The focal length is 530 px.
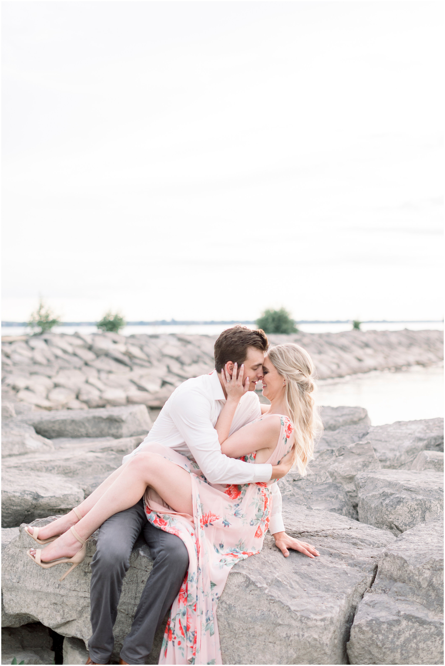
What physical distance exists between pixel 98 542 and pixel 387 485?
1.85 meters

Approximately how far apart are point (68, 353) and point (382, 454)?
8517 mm

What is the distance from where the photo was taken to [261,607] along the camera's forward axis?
88.3 inches

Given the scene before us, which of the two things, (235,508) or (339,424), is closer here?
(235,508)

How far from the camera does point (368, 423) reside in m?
6.23

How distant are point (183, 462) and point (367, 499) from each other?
1.32 meters

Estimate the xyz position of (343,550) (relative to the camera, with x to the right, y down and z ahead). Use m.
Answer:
(0.61, 1.10, 2.66)

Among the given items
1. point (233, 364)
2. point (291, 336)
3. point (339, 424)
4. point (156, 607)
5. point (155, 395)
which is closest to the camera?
point (156, 607)

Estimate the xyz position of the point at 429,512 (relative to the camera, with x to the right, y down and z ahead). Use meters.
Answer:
(1.21, 1.05, 3.06)

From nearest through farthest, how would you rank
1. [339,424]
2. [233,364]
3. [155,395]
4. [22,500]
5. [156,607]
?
[156,607] → [233,364] → [22,500] → [339,424] → [155,395]

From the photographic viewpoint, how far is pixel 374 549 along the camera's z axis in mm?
2684

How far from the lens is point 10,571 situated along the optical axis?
2.67 m

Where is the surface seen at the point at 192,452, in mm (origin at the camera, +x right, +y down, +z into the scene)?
(-147, 581, 2553)

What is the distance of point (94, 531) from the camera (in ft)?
8.09

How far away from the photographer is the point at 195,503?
8.13 feet

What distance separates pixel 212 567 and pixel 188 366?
10315mm

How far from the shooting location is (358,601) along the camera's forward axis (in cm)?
237

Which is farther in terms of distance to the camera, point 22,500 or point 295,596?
point 22,500

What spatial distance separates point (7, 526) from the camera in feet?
12.4

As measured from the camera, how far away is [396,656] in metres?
2.17

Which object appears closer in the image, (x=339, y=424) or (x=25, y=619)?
(x=25, y=619)

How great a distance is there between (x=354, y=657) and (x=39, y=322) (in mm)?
11799

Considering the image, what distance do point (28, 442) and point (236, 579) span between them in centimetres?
349
